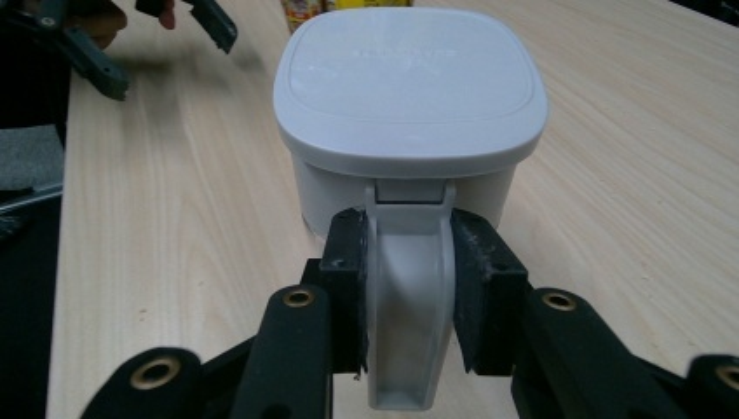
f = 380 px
- For this image, is pixel (410,175) less than 39 mm away from the camera? Reply YES or NO.
- NO
- Quick check: how far is pixel (400,192) from pixel (576,53)? Answer in millimetres. Roughly is fine. Tell me briefly.
- The distance separating pixel (400,192) and pixel (576,53) is roughly 341 mm.
- does pixel (576,53) exceed 830 mm in distance from the camera
Reply YES or NO.
- NO
- Give me the depth of pixel (124,53). Answer in millimetres. Roughly is fine. Tell me briefly.
- The depth at pixel (124,53) is 356 mm.
- Estimate the true distance between pixel (410,175) and pixel (657,240). Answer in millimetres. Roughly is fine. Tell me briefly.
- Pixel (410,175) and pixel (657,240) sit about 198 mm from each other.
